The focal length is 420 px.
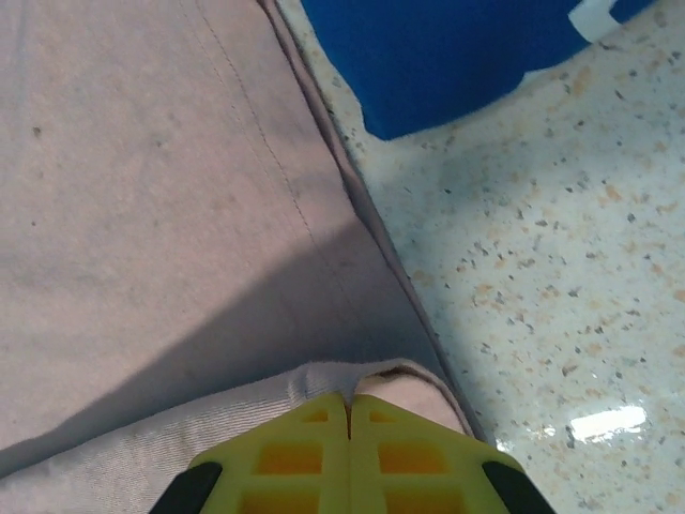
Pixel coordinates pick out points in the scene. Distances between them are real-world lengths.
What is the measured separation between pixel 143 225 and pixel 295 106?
82 millimetres

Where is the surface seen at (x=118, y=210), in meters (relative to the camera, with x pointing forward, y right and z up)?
(0.176, -0.096, 0.022)

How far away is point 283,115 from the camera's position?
0.147m

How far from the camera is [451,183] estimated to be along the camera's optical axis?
13.5 cm

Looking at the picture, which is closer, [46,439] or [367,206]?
[367,206]

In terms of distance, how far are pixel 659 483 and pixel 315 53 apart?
17.9 centimetres

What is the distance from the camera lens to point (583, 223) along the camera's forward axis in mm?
125

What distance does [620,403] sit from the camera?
132 millimetres

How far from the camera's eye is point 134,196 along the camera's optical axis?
17.3 centimetres

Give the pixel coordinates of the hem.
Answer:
(353, 377)

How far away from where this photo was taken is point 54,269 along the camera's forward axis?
0.637ft

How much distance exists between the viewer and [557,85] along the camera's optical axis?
0.121 meters

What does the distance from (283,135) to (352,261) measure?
2.01 inches

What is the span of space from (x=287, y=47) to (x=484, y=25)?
7.0cm

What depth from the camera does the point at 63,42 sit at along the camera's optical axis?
0.169 meters

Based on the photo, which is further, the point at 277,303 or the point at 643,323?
the point at 277,303

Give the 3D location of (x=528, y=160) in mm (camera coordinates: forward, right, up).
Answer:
(127, 56, 31)

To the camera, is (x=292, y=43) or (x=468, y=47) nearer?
(x=468, y=47)
